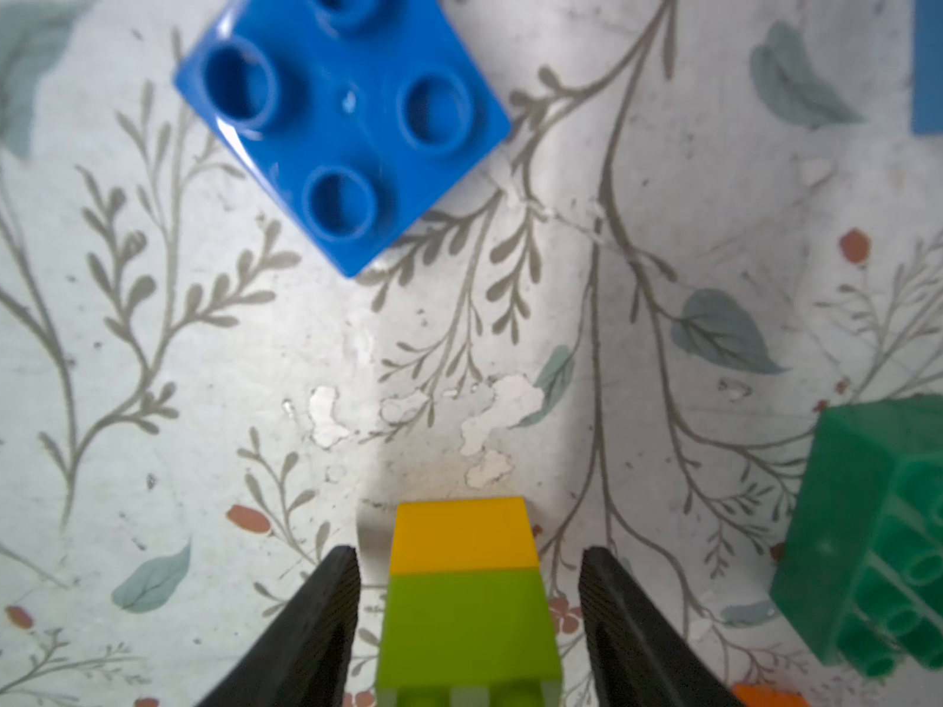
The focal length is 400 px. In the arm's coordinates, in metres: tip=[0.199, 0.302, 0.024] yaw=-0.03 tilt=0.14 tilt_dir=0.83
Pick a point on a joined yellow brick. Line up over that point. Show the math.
Joined yellow brick: pixel (464, 532)
Spot straight below the gripper: (467, 535)
Offset right in the image ≈ -0.001 m
Offset up in the image ≈ 0.011 m
Image right, in the arm's axes = (cos(yaw), sin(yaw)) = (cos(-0.03), sin(-0.03)) = (1.000, -0.030)
Image up, in the arm's axes = (-sin(yaw), cos(yaw)) = (0.030, 1.000)
Move = offset right × image right + offset up × image up = -0.001 × (1.000, -0.030) + 0.011 × (0.030, 1.000) = (-0.001, 0.011) m
Target = tip + move = (0.199, 0.302) + (-0.001, 0.011) = (0.198, 0.313) m
Length of the move = √((-0.001)² + 0.011²) = 0.011 m
Lined up before moving (within 0.02 m)? 0.011 < 0.02, so yes
